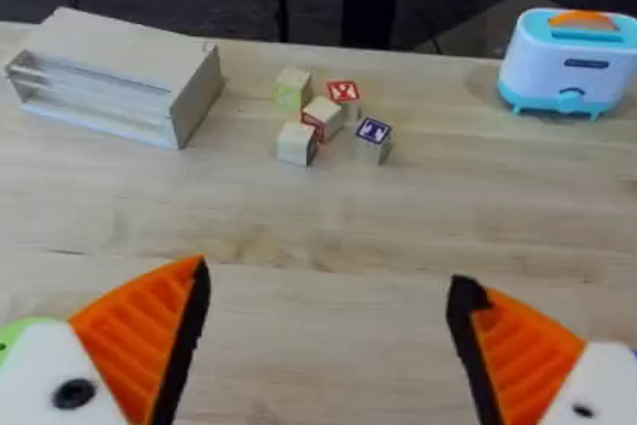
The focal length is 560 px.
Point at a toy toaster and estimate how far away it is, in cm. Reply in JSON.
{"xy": [578, 52], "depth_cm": 53.4}
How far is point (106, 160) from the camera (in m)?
0.547
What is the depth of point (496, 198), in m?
0.539
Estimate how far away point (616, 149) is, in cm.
58.4
